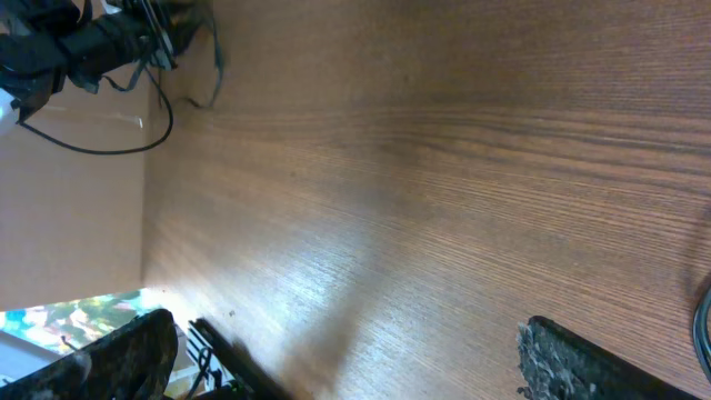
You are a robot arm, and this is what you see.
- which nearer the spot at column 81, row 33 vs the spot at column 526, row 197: spot at column 526, row 197
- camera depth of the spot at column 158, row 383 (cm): 8.7
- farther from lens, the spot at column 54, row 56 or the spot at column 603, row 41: spot at column 54, row 56
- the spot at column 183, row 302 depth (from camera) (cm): 66.8
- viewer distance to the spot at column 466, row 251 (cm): 26.9
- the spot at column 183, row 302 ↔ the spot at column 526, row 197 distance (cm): 63.7
